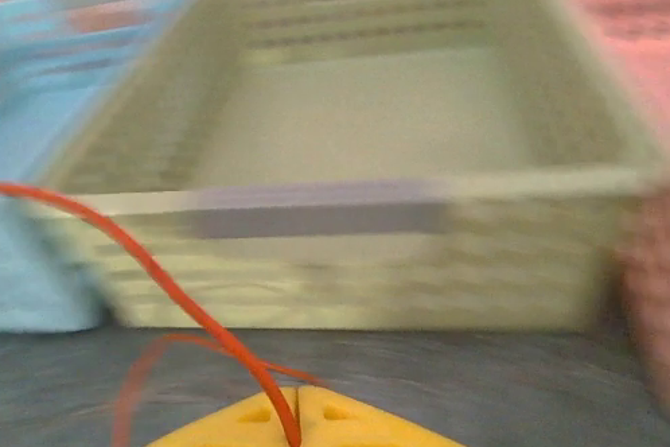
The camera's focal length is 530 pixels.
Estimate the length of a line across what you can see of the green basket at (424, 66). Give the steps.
Physical size ≈ 20.9 cm
Edges: (88, 129), (649, 132)
Size in pixels = √((649 − 88)² + (132 − 129)²) = 561 px
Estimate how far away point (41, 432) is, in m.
0.208
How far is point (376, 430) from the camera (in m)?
0.074
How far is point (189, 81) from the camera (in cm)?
32.6
